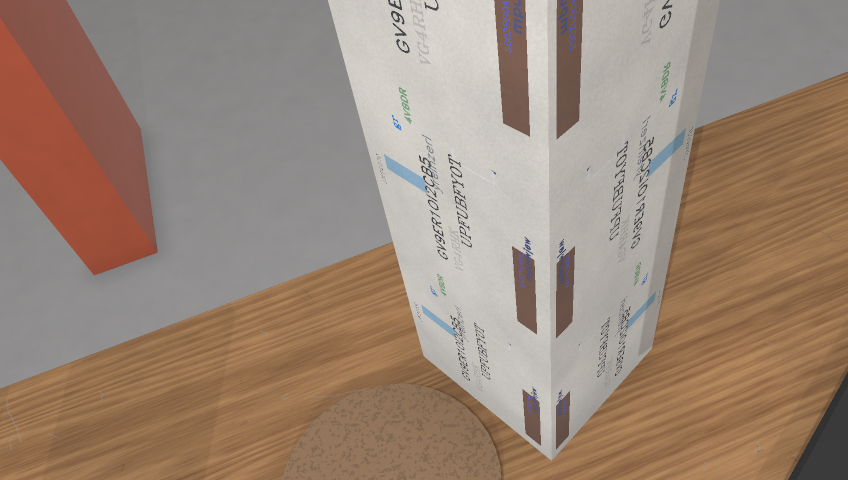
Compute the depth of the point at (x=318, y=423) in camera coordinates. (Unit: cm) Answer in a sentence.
The picture puts the point at (x=318, y=423) at a depth of 29.0 centimeters.

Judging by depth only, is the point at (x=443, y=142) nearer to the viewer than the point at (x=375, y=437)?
Yes

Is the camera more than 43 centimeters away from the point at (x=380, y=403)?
No

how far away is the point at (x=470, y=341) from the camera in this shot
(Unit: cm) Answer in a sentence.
From the lens, the point at (x=470, y=341) is about 25.3 centimeters away.

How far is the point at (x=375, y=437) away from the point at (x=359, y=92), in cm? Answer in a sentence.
Measured point to point, the point at (x=375, y=437) and the point at (x=359, y=92) are 14.9 centimeters apart.

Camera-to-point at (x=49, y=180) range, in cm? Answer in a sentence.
The distance from the camera to the point at (x=49, y=180) is 123.2 centimeters.

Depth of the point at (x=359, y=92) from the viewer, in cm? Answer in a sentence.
The point at (x=359, y=92) appears at a camera distance of 19.6 centimeters.

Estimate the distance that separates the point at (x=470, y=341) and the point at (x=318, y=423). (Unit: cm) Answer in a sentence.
A string stretched from the point at (x=470, y=341) to the point at (x=318, y=423) would measure 8.1 centimeters.

